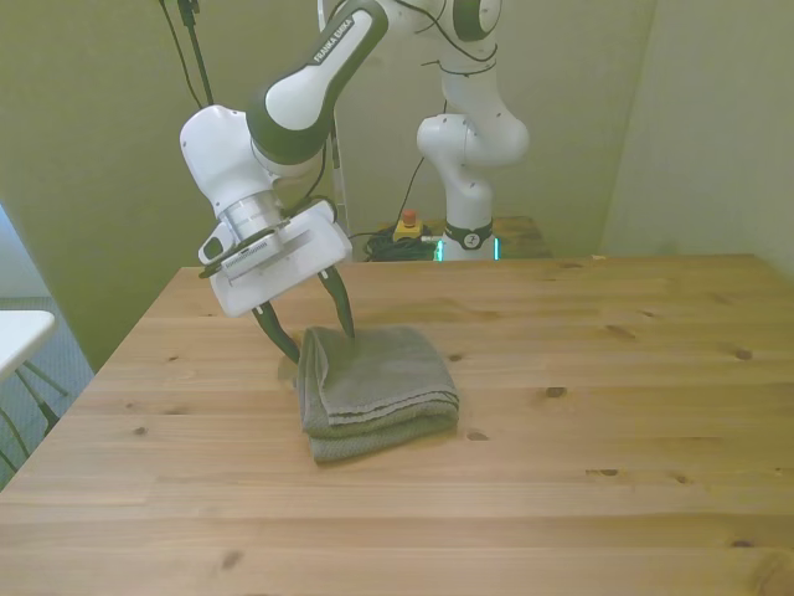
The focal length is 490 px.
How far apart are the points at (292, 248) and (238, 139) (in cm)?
15.4
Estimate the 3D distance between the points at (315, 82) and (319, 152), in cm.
7.9
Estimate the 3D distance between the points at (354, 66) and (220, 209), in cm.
24.5
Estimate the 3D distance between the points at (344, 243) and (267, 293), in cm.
12.7
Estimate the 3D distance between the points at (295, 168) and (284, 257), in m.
0.116
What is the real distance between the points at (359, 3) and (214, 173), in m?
0.284
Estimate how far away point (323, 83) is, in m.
0.576
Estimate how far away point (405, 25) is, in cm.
69.9
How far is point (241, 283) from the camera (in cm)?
65.9
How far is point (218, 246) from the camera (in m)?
0.637
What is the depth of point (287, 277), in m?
0.646
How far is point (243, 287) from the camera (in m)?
0.660
